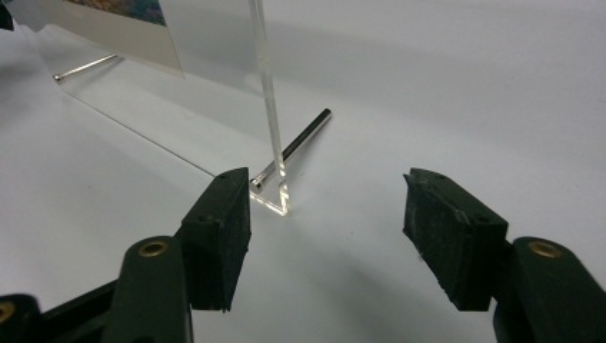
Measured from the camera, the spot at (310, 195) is 16 cm away.
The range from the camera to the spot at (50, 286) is 15 cm.
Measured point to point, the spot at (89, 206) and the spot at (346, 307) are 16 cm apart.
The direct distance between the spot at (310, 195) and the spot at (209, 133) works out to 8 cm.
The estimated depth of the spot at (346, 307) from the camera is 12 cm.
